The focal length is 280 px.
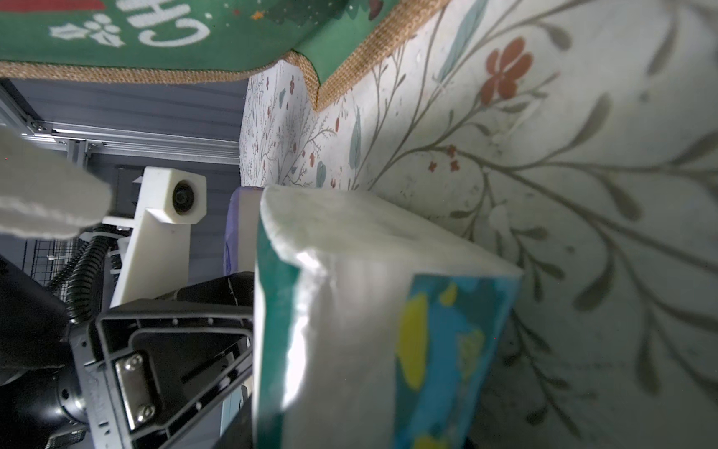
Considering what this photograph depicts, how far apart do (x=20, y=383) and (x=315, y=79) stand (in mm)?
243

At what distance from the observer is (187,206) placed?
6.96 inches

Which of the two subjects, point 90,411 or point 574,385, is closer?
point 574,385

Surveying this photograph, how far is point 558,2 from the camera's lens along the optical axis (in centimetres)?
7.0

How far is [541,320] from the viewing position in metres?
0.07

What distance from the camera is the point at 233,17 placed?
0.375 feet

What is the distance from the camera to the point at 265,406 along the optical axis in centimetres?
5.5

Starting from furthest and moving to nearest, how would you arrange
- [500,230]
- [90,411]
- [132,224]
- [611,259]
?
[132,224]
[90,411]
[500,230]
[611,259]

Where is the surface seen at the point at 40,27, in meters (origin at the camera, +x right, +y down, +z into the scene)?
(-0.116, -0.067, 0.097)

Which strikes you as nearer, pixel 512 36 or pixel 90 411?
pixel 512 36

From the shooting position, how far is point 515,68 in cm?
7.9

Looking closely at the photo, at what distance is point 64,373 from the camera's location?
0.481 ft

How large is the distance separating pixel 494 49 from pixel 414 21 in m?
0.04

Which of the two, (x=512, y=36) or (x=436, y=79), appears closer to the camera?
(x=512, y=36)

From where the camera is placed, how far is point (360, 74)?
15.3cm

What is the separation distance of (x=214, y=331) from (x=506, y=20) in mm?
179

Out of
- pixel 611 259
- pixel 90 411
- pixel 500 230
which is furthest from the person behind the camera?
pixel 90 411

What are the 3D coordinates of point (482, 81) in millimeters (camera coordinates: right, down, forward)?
(37, -41, 88)

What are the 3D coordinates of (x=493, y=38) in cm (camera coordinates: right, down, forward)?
(3.9, -5.1, 8.5)

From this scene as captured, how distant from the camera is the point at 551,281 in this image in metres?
0.07

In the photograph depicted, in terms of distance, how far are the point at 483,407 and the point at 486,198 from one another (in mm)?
60

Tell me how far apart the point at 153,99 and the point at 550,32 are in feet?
2.58

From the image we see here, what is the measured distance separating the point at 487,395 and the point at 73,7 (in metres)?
0.18
